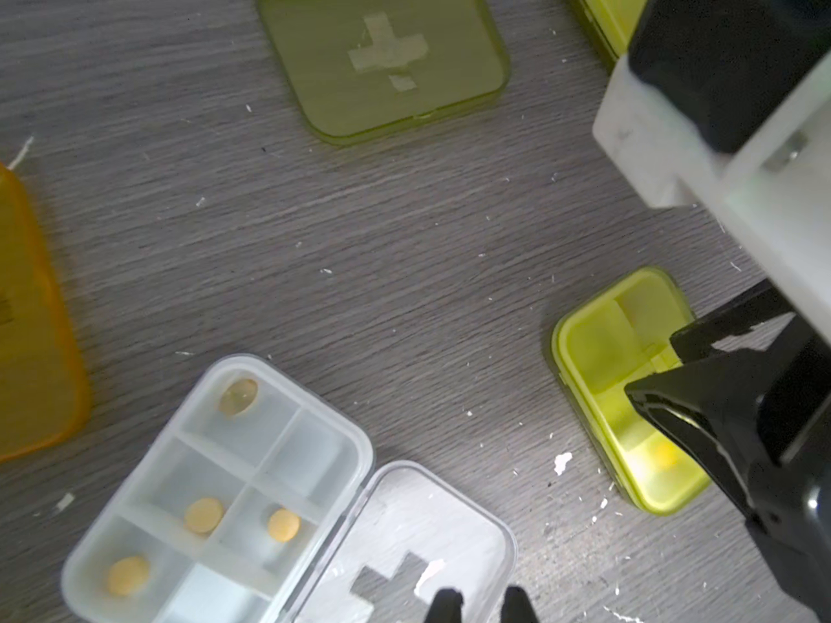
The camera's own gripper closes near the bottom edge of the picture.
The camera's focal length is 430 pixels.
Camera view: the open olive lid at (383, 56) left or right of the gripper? left
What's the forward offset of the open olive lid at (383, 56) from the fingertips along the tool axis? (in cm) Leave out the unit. 17.2
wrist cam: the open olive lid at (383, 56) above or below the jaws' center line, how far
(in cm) 11.9 up
